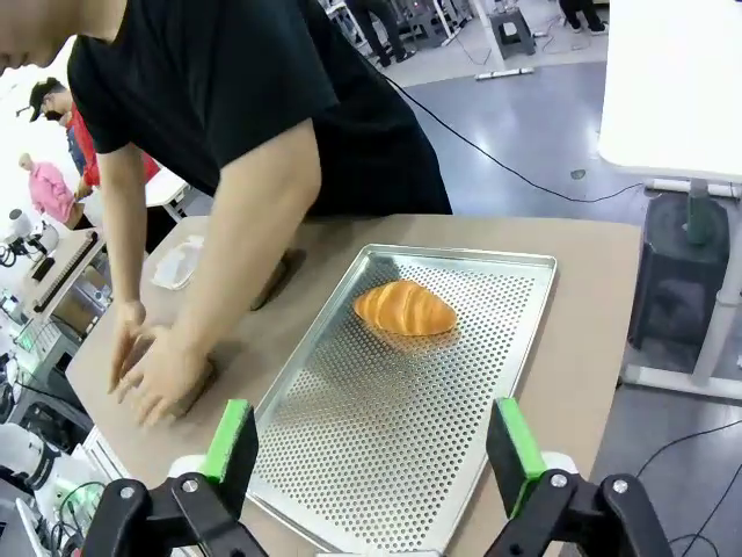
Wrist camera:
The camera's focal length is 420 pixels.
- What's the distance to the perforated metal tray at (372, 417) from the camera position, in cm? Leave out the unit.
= 46
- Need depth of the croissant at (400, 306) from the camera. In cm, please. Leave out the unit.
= 49
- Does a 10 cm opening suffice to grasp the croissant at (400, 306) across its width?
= yes
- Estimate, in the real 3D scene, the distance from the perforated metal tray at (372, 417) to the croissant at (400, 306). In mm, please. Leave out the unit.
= 131
